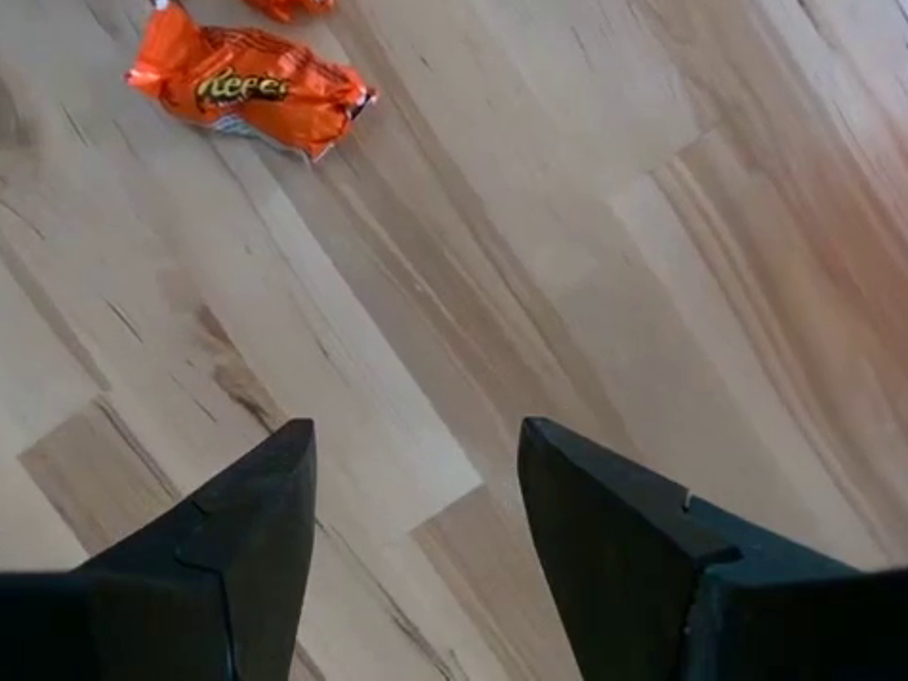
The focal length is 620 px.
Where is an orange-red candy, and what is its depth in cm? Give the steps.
Location: (239, 81)
Endpoints: (141, 47), (352, 120)
Apparent size = √((352 − 141)² + (120 − 47)²) = 223 px
Physical size ≈ 7.0 cm
Distance from the camera = focal length × physical size / apparent size = 620 × 7.0 / 223 = 19.5 cm
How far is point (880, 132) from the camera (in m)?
0.206
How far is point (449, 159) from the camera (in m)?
0.209
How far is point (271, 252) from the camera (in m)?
0.213
